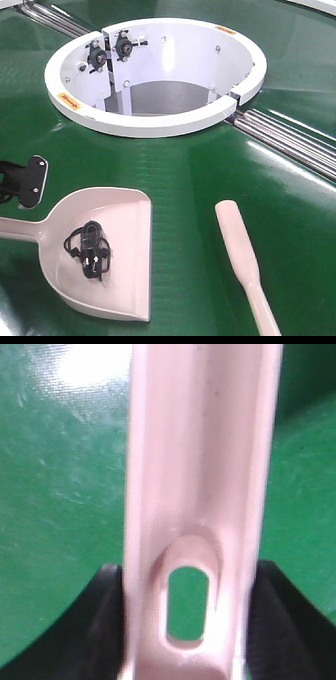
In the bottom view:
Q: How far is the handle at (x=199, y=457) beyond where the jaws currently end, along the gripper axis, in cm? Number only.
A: 1.1
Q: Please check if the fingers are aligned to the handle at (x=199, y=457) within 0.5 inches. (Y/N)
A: N
